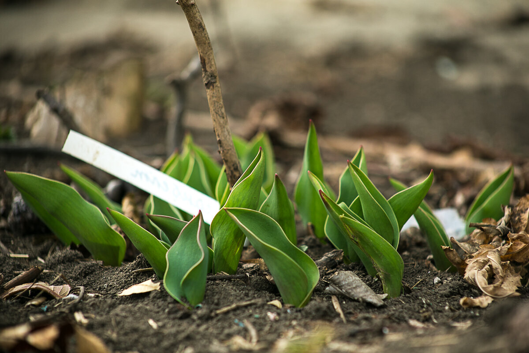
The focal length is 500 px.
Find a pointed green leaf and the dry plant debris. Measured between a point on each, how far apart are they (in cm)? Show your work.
Pointed green leaf: at (227, 226), depth ≈ 27.6 cm
Dry plant debris: at (353, 288), depth ≈ 27.4 cm
Offset in the image plane ≈ 7.6 cm
Depth offset = 27.6 − 27.4 = 0.2 cm
Straight-line distance = √(offset in the image plane² + depth offset²) = √(7.6² + 0.2²) = 7.6 cm
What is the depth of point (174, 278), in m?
0.260
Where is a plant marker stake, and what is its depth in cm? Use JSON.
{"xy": [141, 174], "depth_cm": 31.5}
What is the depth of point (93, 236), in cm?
30.5
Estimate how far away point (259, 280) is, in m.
0.289
